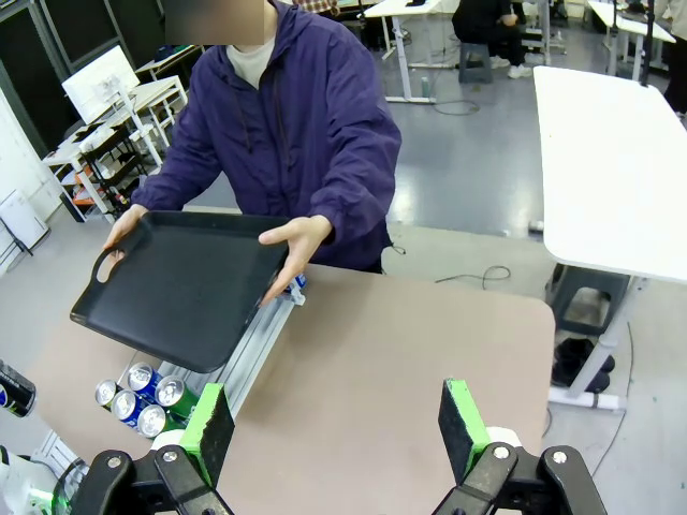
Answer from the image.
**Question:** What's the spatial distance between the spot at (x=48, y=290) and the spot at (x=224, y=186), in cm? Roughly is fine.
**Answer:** 169cm.

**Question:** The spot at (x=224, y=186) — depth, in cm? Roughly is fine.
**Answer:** 287cm.

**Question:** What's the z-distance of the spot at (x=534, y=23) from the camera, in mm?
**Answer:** 3589mm.

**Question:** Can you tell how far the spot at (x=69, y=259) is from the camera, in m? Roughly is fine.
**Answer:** 2.69m.

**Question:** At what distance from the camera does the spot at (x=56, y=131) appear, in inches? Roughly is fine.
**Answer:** 128in.

